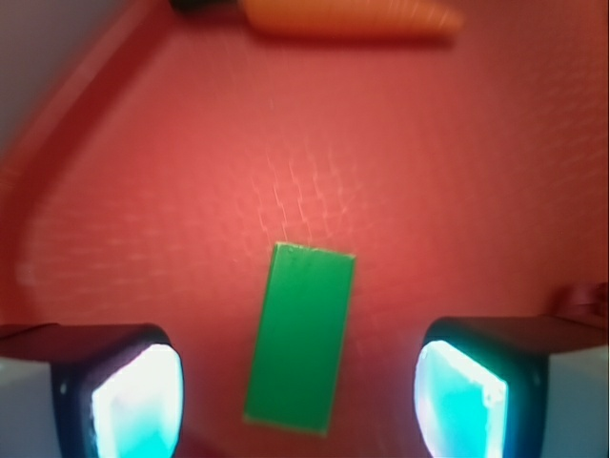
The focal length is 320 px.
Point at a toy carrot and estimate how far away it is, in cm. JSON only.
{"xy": [348, 16], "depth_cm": 13.2}
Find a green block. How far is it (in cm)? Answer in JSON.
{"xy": [301, 337], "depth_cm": 11.2}
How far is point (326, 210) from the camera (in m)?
0.13
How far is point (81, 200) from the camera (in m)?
0.14
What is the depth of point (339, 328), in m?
0.11
